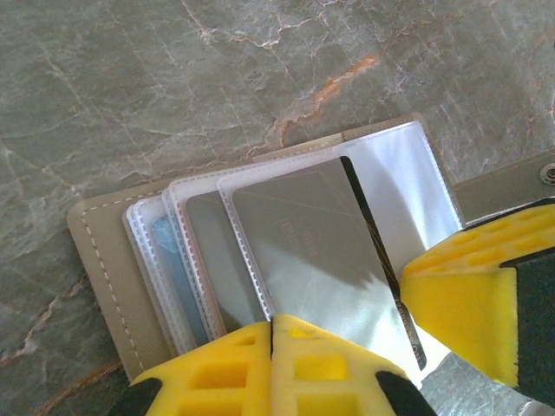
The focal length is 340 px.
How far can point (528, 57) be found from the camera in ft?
0.882

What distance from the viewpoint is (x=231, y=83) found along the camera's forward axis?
0.401 ft

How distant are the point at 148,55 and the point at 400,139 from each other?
0.108 meters

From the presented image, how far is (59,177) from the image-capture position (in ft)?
0.293

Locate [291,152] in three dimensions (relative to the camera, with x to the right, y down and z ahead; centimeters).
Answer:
(0.7, -2.1, 12.9)

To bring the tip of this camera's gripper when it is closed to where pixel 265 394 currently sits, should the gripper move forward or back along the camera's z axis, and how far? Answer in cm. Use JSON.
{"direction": "back", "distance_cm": 3.6}

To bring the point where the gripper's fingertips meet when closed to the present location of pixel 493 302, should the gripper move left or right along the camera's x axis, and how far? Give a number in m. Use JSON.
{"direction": "right", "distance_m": 0.059}

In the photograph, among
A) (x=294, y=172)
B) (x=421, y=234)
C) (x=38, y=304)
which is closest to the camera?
(x=38, y=304)

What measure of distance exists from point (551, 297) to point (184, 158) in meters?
0.109

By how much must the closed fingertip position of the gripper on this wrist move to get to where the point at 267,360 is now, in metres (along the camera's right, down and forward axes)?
(-0.002, -0.004, -0.026)

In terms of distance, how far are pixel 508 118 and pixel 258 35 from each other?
0.193 metres

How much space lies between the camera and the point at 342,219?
0.402 ft

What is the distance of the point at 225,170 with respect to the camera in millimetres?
103

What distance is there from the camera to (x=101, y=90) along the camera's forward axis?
99mm

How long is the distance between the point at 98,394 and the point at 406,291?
0.099m

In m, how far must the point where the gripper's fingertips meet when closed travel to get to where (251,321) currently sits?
0.009

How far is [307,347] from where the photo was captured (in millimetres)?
73

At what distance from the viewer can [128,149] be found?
0.100m

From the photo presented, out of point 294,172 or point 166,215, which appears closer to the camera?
point 166,215

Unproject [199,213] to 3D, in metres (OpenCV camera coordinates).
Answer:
(-0.021, 0.001, 0.097)

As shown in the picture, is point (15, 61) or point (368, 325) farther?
point (368, 325)

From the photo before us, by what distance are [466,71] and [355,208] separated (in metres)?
0.153

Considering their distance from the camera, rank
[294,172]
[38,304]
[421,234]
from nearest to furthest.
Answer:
[38,304]
[294,172]
[421,234]

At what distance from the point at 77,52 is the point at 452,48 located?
8.24 inches

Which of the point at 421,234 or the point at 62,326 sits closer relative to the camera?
the point at 62,326

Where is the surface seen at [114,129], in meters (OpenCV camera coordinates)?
(-0.046, -0.023, 0.099)

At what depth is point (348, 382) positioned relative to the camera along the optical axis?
0.197ft
